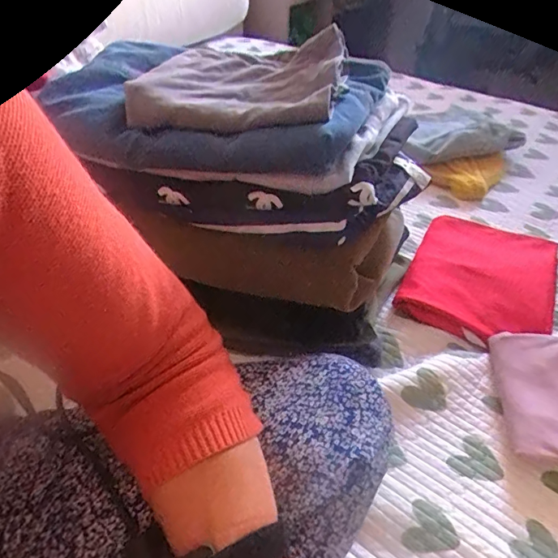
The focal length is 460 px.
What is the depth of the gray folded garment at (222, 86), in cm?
46.9
